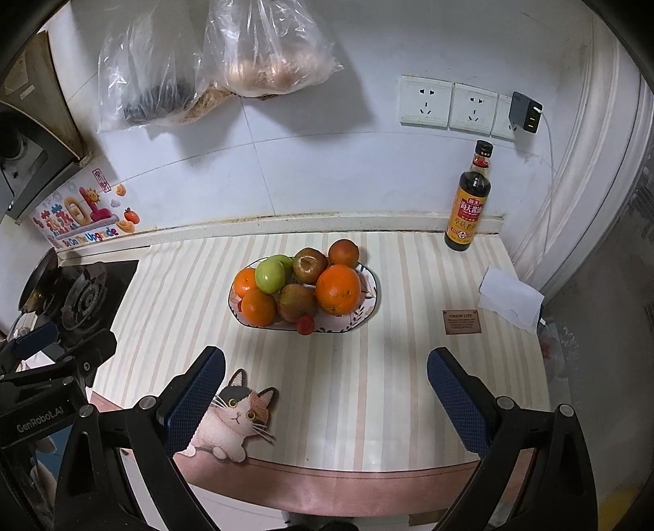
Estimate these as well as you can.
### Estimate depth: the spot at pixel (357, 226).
55.0 cm

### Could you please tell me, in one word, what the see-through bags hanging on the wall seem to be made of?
Plastic

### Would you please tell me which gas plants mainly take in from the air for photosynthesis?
Carbon dioxide

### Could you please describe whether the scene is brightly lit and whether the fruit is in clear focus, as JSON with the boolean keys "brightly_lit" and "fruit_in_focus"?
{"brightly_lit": true, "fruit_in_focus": true}

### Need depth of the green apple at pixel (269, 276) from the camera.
39.7 cm

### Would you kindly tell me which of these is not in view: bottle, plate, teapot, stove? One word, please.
Teapot

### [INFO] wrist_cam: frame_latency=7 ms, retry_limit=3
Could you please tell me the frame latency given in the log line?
7 ms

